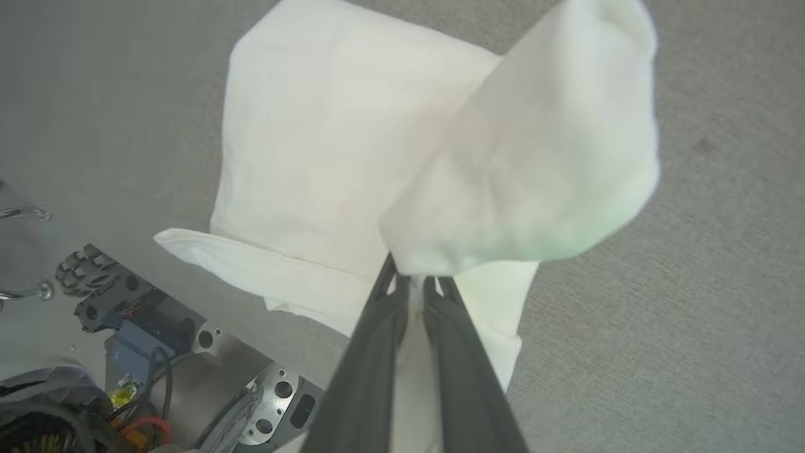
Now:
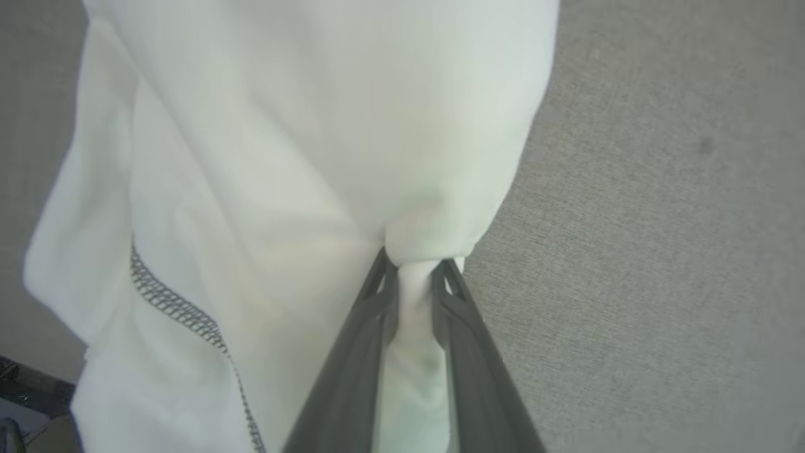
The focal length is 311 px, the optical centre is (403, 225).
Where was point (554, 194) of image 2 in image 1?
[651, 255]
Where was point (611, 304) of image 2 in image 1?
[689, 357]
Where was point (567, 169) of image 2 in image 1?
[667, 236]
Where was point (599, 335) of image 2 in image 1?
[673, 381]
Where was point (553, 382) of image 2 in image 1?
[623, 412]
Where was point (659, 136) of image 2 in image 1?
[760, 218]
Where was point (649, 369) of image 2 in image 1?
[714, 420]
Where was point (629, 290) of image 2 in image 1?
[708, 348]
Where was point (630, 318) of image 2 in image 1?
[705, 372]
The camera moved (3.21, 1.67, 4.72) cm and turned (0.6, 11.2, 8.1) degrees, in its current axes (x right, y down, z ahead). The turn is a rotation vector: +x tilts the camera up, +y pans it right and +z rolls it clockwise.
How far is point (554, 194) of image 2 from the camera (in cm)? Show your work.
Match in image 1: (651, 255)
Lens distortion: small
Corrected for the turn = (651, 255) rotated by (-0.6, -11.2, -8.1) degrees = (566, 227)
Disparity in y = 227 − 194 = 33 px
Pixels from centre = 227 − 225 = 2 px
Depth = (focal length × move down − pixels from centre × move ahead) / disparity = (311 × 1.67 − 2 × 4.72) / 33 = (519.37 − 9.44) / 33 = 509.93 / 33 = 15.5 cm
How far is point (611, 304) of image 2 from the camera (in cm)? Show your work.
Match in image 1: (689, 357)
Lens distortion: too large to triangulate
Estimated depth ≈ 15.8 cm
